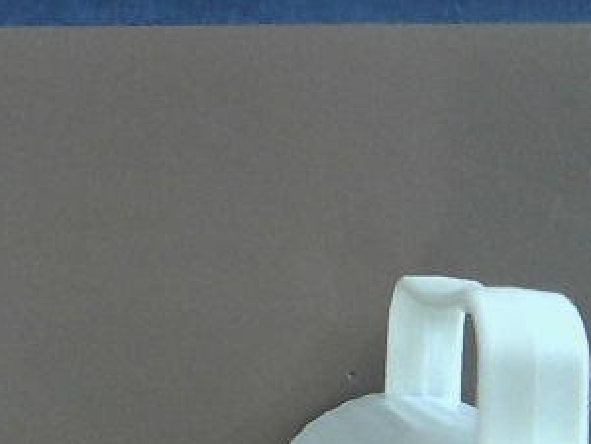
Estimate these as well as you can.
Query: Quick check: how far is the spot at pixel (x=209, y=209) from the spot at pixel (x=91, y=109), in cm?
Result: 4.1
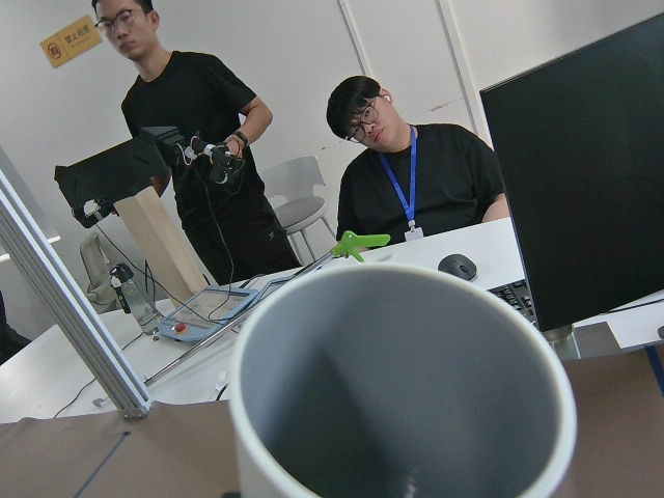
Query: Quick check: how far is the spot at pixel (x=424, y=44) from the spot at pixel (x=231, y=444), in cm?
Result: 208.3
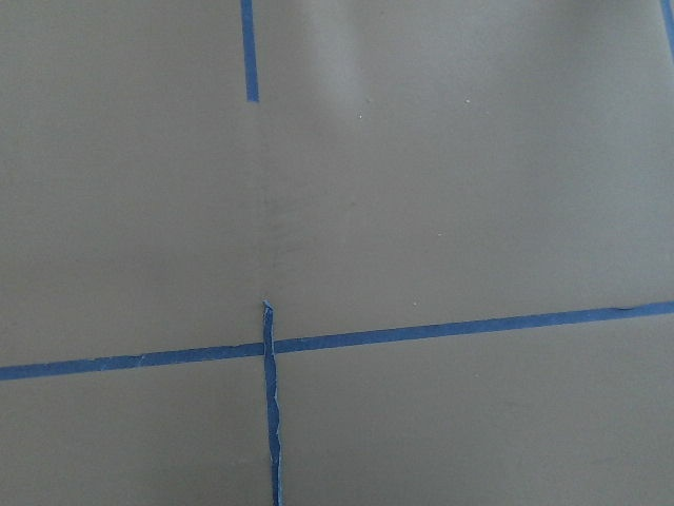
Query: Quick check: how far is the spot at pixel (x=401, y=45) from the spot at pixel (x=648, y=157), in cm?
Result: 24.3
